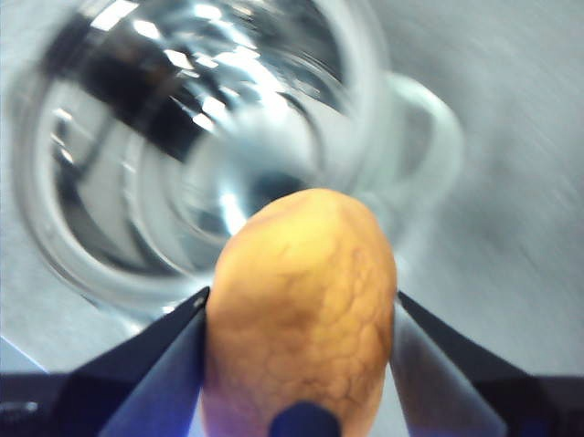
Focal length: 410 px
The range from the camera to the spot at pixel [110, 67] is 30.1 cm.
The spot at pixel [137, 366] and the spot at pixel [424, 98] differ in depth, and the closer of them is the spot at pixel [137, 366].
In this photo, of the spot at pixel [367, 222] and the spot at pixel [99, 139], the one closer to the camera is the spot at pixel [367, 222].
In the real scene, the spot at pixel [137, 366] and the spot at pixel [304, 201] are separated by 5.5 cm, point to point.
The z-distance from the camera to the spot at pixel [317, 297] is 9.3 cm.
